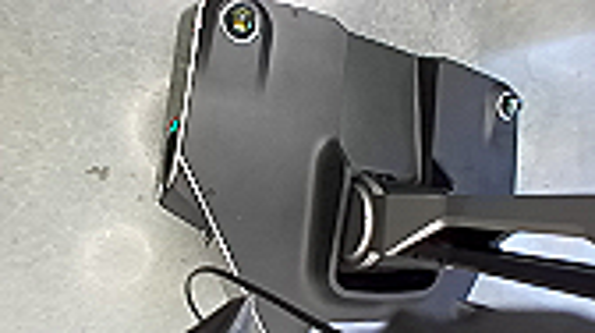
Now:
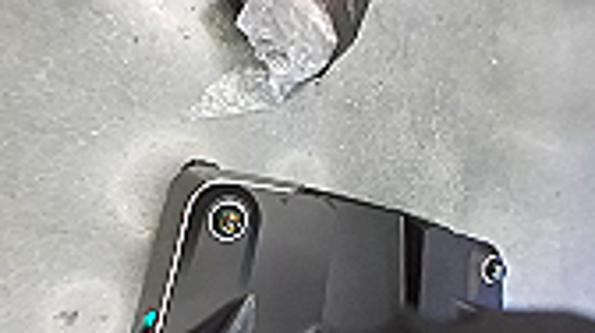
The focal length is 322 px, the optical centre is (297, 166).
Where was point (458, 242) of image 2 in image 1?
[472, 78]
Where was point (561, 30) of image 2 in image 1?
out of view
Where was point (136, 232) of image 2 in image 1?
[153, 93]
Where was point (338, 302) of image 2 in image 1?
[353, 125]
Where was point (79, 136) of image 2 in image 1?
out of view
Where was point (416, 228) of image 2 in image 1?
[429, 62]
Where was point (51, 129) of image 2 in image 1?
out of view
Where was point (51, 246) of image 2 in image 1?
[74, 104]
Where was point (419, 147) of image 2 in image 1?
[433, 18]
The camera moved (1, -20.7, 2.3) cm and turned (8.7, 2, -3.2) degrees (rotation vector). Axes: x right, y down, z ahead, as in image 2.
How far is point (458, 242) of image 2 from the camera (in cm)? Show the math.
Same point in image 1: (472, 78)
Lens distortion: small
Corrected for the turn = (472, 78) rotated by (-8.7, -2, 3.2) degrees = (456, 139)
Disparity in y = 139 − 242 = -103 px
Pixels from centre = 139 − 166 = -27 px
Depth = (focal length × move down − pixels from centre × move ahead) ÷ disparity = (322 × (-20.7) − (-27) × 2.3) ÷ (-103) = (-6665.4 − (-62.1)) ÷ (-103) = -6603.3 ÷ (-103) = 64.1 cm
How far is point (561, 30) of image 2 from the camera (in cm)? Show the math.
Same point in image 1: out of view, so can't triangulate
Depth ≈ 128.1 cm
